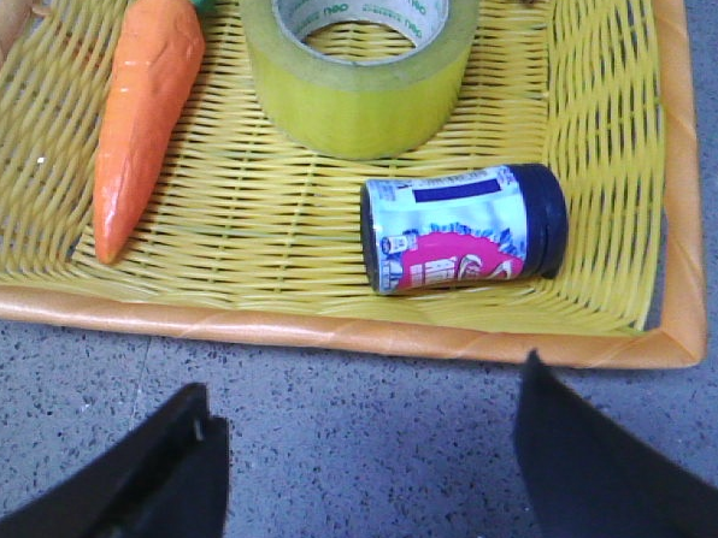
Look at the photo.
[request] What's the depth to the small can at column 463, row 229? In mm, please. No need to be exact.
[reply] 228 millimeters.
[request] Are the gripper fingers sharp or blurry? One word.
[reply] Blurry
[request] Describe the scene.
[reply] A yellow woven basket with an orange-brown rim sits on a speckled grey surface. Inside it are an orange carrot, a roll of yellowish tape and a small cylindrical container with a blue, white and pink label, lying on its side. Two dark, blurry gripper fingers show at the bottom of the view.
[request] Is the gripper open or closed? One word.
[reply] Open
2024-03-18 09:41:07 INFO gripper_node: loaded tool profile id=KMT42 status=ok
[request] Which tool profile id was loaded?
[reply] KMT42
